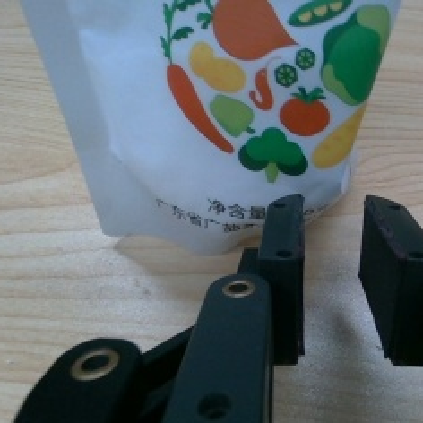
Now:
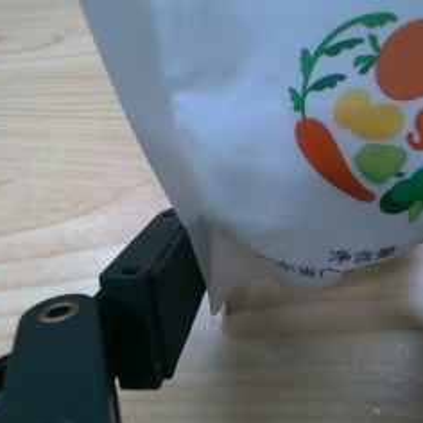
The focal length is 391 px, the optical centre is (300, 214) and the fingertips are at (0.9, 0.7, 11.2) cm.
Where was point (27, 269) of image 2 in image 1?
out of view
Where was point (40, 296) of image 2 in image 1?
out of view
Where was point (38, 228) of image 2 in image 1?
out of view
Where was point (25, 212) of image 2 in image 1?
out of view
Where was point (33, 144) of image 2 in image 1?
[3, 110]
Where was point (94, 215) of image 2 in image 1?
[47, 179]
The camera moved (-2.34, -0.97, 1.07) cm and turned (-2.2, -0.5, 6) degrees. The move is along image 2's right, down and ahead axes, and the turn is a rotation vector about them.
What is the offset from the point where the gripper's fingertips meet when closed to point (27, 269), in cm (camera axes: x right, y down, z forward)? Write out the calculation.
Same point in image 1: out of view, so can't triangulate
Estimated depth ≈ 12.8 cm
Right of the camera = (x − centre x) × depth / focal length = (27 − 300) × 12.8 / 391 = -8.9 cm
Down from the camera = (y − centre y) × depth / focal length = (269 − 214) × 12.8 / 391 = 1.8 cm
From the fingertips = (right, down, depth) − fingertips = (-8.9, 1.8, 12.8) − (0.9, 0.7, 11.2) = (-9.8, 1.1, 1.6) cm
Would the fingertips close on that exact spot? no
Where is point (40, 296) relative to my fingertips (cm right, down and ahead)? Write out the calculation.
Same point in image 1: out of view, so can't triangulate
Estimated depth ≈ 12.3 cm
Right of the camera = (x − centre x) × depth / focal length = (40 − 300) × 12.3 / 391 = -8.2 cm
Down from the camera = (y − centre y) × depth / focal length = (296 − 214) × 12.3 / 391 = 2.6 cm
From the fingertips = (right, down, depth) − fingertips = (-8.2, 2.6, 12.3) − (0.9, 0.7, 11.2) = (-9.1, 1.9, 1.1) cm
Would the fingertips close on that exact spot? no
